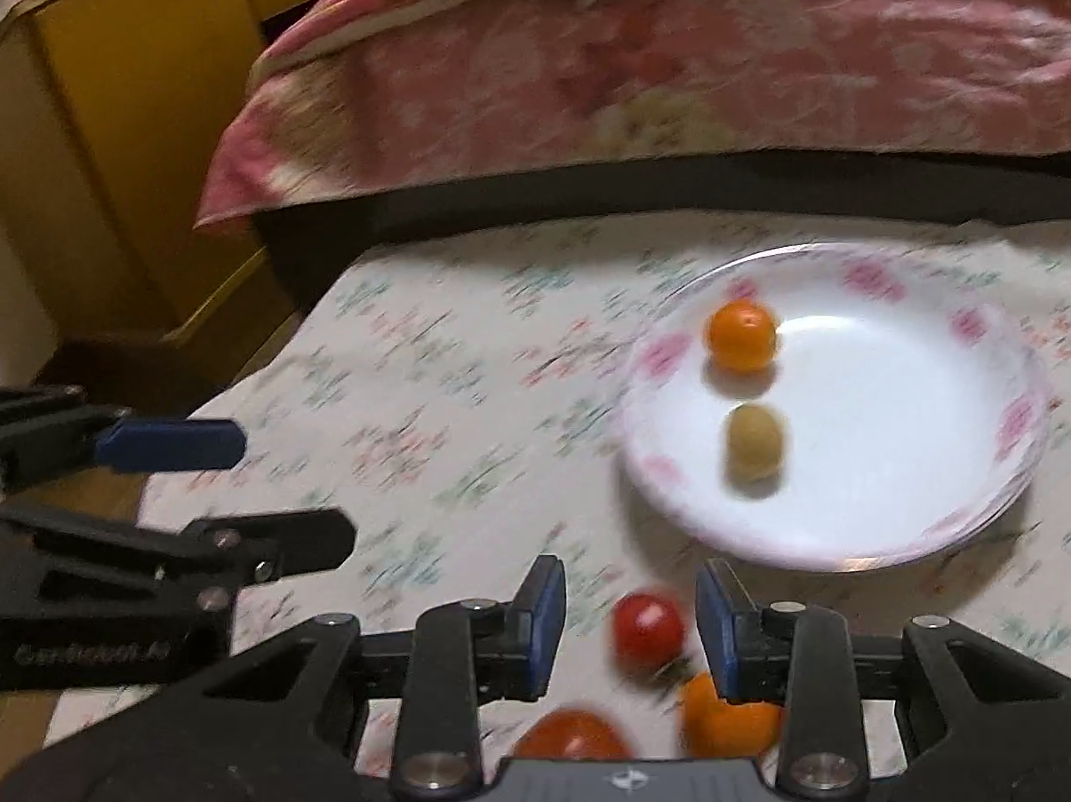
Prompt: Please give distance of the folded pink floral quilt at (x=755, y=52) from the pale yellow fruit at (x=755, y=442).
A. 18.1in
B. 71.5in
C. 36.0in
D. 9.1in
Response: D.

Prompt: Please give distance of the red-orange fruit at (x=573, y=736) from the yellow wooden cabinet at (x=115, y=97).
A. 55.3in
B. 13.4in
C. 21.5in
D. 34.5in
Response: D.

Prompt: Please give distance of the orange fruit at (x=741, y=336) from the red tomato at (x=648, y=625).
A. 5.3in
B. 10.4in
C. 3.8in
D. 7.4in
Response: A.

